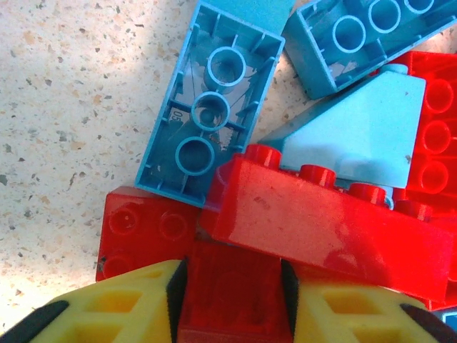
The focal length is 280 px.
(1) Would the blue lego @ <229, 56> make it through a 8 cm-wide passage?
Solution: yes
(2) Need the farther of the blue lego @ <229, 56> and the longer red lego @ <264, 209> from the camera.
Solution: blue lego
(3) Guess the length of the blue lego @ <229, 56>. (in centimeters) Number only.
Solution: 6.3
